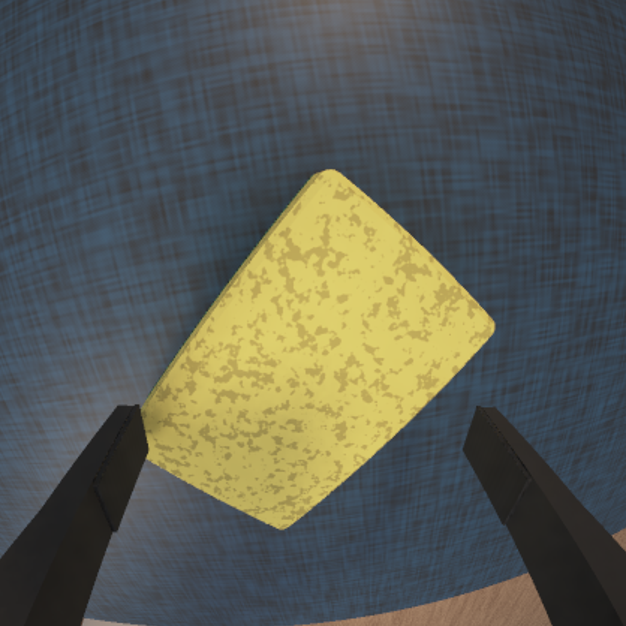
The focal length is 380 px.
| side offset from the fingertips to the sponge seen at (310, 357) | Left by 0.1 cm. |
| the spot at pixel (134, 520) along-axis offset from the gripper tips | 3.1 cm. |
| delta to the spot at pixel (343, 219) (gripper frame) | Right by 0.6 cm, then up by 5.5 cm, then forward by 0.5 cm. |
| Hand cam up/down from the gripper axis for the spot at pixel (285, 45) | Up. |
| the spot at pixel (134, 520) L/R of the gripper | Left. |
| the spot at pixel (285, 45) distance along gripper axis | 3.7 cm. |
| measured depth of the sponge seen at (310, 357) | 9.6 cm. |
